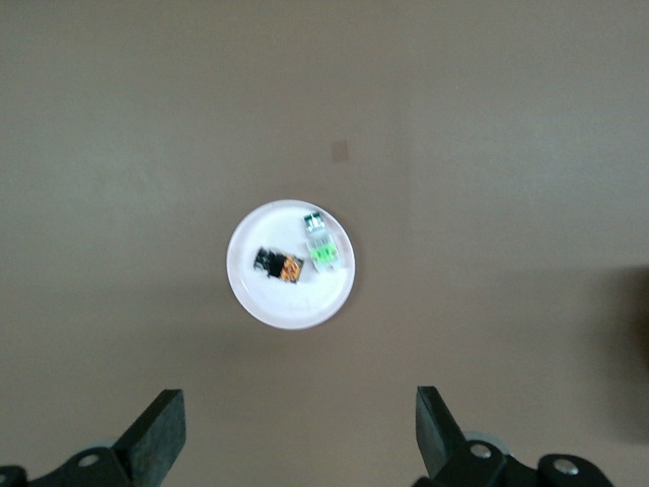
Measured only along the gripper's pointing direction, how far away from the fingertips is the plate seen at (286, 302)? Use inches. 16.4 in.
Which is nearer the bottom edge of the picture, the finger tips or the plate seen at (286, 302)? The finger tips.
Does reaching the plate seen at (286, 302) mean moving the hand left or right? Left.
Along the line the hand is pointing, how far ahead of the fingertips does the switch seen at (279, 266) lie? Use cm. 41.2 cm.
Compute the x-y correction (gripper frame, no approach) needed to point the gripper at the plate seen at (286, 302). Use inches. 2.0 in left, then 2.2 in down.
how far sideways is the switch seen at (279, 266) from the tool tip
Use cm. 6.1 cm left.
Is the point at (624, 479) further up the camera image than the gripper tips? No.
